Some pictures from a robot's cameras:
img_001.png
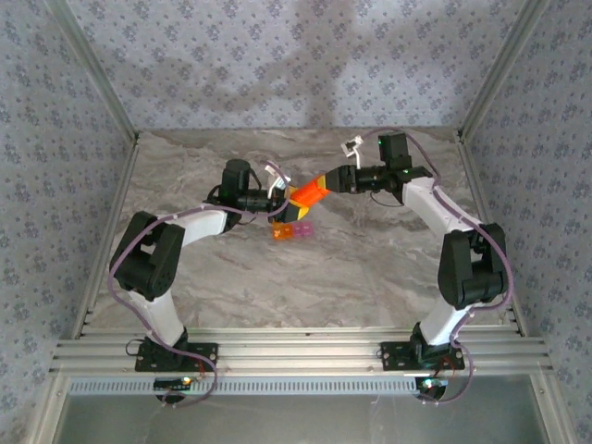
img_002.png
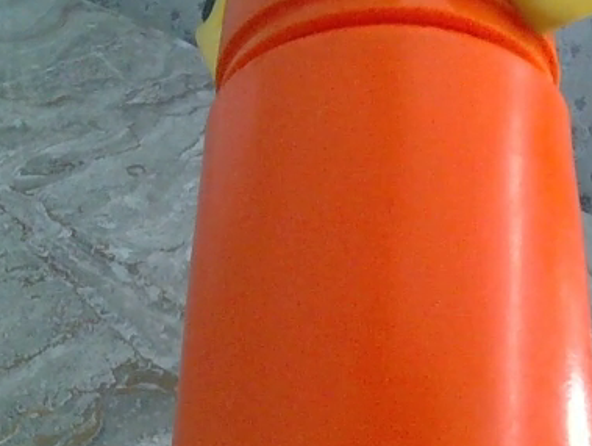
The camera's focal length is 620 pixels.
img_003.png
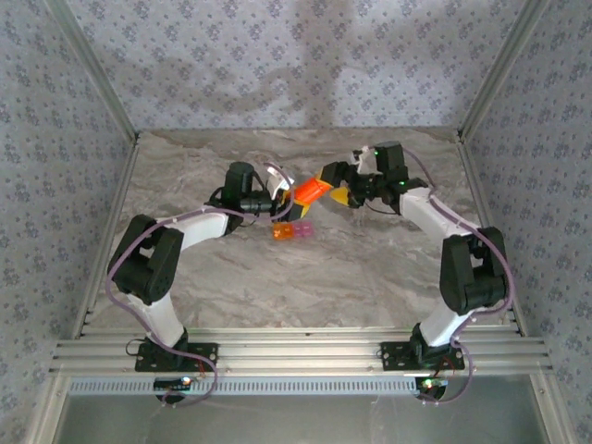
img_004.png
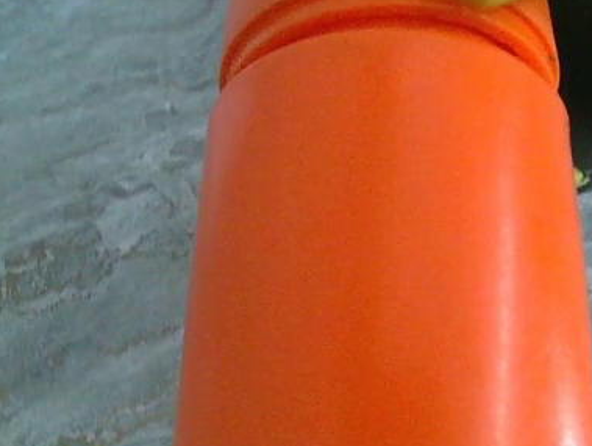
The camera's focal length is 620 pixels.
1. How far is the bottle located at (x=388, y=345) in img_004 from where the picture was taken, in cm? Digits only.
5.6
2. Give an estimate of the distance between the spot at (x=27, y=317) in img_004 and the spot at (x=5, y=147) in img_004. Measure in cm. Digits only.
13.6
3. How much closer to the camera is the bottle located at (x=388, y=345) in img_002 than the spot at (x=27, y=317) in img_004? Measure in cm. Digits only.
24.3
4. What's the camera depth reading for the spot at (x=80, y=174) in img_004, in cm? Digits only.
38.5
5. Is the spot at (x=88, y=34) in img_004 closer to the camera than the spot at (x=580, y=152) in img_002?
Yes.
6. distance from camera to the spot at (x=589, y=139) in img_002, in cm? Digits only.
64.0
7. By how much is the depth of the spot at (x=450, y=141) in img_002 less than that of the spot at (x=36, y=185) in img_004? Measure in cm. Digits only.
30.7
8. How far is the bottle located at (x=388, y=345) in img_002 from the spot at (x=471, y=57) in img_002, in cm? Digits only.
3.4
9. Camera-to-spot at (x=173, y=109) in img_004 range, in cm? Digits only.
45.7
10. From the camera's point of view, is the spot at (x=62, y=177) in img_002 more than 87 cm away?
No.
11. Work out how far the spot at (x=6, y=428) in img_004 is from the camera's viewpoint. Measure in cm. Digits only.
25.5
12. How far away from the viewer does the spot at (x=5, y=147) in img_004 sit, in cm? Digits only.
39.3
